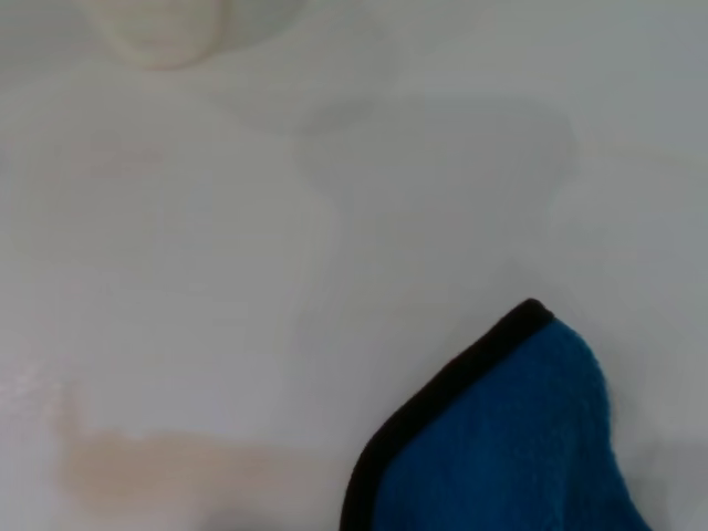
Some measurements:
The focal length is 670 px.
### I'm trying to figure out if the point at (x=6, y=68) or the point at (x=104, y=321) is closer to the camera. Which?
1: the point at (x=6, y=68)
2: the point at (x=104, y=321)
2

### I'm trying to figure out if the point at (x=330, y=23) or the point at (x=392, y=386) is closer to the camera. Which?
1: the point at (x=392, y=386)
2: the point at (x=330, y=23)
1

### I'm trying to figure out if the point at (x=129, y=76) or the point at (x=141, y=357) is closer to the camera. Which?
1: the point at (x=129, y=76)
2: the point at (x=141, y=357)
2

